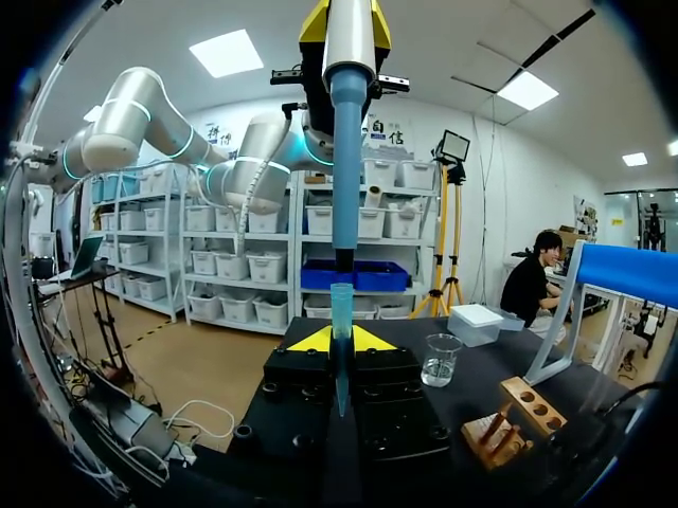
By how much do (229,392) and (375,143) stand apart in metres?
2.57

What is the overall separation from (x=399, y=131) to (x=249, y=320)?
250.0cm

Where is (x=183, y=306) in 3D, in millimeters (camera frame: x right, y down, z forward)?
(-1793, 666, 1981)

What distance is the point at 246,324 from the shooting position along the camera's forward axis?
6.041 feet

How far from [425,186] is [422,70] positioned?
1.24 metres

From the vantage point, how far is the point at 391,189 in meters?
1.75

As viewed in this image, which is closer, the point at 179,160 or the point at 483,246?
the point at 179,160

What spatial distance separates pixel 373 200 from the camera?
160.0cm

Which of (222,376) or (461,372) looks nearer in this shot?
(461,372)

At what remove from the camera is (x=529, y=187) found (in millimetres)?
2231

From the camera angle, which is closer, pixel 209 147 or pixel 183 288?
pixel 209 147

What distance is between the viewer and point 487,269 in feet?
7.52

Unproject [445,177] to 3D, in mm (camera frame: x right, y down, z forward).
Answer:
(815, -560, 1597)

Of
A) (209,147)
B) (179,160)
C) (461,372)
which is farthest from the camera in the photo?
(209,147)

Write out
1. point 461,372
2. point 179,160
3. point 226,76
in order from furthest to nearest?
point 226,76, point 179,160, point 461,372

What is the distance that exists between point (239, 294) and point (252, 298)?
199 millimetres

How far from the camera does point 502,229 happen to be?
7.446 feet

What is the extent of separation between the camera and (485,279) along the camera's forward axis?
229.9 cm

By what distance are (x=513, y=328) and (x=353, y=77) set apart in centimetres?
64.0

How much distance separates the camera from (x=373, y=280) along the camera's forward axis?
172.9cm

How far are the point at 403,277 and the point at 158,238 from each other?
3.01 m

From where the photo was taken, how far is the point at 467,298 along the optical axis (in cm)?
230.8

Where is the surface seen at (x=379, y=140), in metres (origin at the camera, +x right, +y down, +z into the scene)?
(0.393, -1.159, 2.206)
